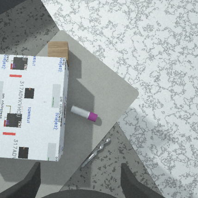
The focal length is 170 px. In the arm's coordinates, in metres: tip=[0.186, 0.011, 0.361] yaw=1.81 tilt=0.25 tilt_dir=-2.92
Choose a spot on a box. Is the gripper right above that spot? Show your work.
Box: pixel (16, 107)
Where the gripper would land: (80, 141)
Error right in the image ≈ -0.138 m
Error up in the image ≈ 0.081 m
Image right, in the arm's axes = (cos(yaw), sin(yaw)) = (cos(1.81), sin(1.81)) = (-0.237, 0.972)
Image up, in the arm's axes = (-sin(yaw), cos(yaw)) = (-0.972, -0.237)
Move = error right × image right + error up × image up = -0.138 × (-0.237, 0.972) + 0.081 × (-0.972, -0.237) = (-0.046, -0.153) m
Target = tip + move = (0.186, 0.011) + (-0.046, -0.153) = (0.140, -0.142) m
Length of the move = √((-0.046)² + (-0.153)²) = 0.160 m
Lined up (within 0.02 m)? 0.160 ≥ 0.02, so no
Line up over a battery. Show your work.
Battery: pixel (84, 113)
Where the gripper would land: (80, 141)
Error right in the image ≈ 0.010 m
Error up in the image ≈ 0.074 m
Image right, in the arm's axes = (cos(yaw), sin(yaw)) = (cos(1.81), sin(1.81)) = (-0.237, 0.972)
Image up, in the arm's axes = (-sin(yaw), cos(yaw)) = (-0.972, -0.237)
Move = error right × image right + error up × image up = 0.010 × (-0.237, 0.972) + 0.074 × (-0.972, -0.237) = (-0.074, -0.008) m
Target = tip + move = (0.186, 0.011) + (-0.074, -0.008) = (0.112, 0.003) m
Length of the move = √((-0.074)² + (-0.008)²) = 0.074 m
Lined up before the move (within 0.02 m)? 0.074 ≥ 0.02, so no
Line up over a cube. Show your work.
Cube: pixel (59, 50)
Where the gripper would land: (80, 141)
Error right in the image ≈ -0.054 m
Error up in the image ≈ 0.233 m
Image right, in the arm's axes = (cos(yaw), sin(yaw)) = (cos(1.81), sin(1.81)) = (-0.237, 0.972)
Image up, in the arm's axes = (-sin(yaw), cos(yaw)) = (-0.972, -0.237)
Move = error right × image right + error up × image up = -0.054 × (-0.237, 0.972) + 0.233 × (-0.972, -0.237) = (-0.214, -0.108) m
Target = tip + move = (0.186, 0.011) + (-0.214, -0.108) = (-0.028, -0.097) m
Length of the move = √((-0.214)² + (-0.108)²) = 0.240 m
Lined up before the move (within 0.02 m)? 0.240 ≥ 0.02, so no
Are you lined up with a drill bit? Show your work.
Drill bit: pixel (94, 153)
Where the gripper would land: (80, 141)
Error right in the image ≈ 0.036 m
Error up in the image ≈ -0.029 m
Image right, in the arm's axes = (cos(yaw), sin(yaw)) = (cos(1.81), sin(1.81)) = (-0.237, 0.972)
Image up, in the arm's axes = (-sin(yaw), cos(yaw)) = (-0.972, -0.237)
Move = error right × image right + error up × image up = 0.036 × (-0.237, 0.972) + (-0.029) × (-0.972, -0.237) = (0.020, 0.042) m
Target = tip + move = (0.186, 0.011) + (0.020, 0.042) = (0.206, 0.053) m
Length of the move = √(0.020² + 0.042²) = 0.047 m
Lined up (within 0.02 m)? 0.047 ≥ 0.02, so no
